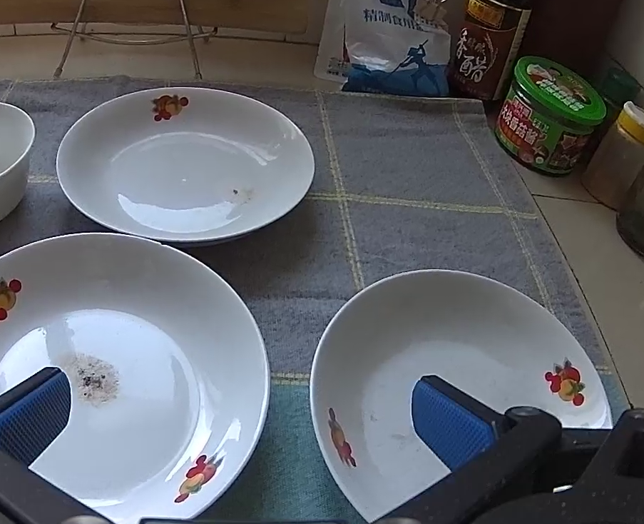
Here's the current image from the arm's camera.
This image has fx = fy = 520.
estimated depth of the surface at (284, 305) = 32.3 centimeters
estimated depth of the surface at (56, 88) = 43.8 centimeters
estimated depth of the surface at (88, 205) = 32.0 centimeters
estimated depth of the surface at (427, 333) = 31.9 centimeters
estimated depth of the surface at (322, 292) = 33.8 centimeters
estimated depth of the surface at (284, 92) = 50.0 centimeters
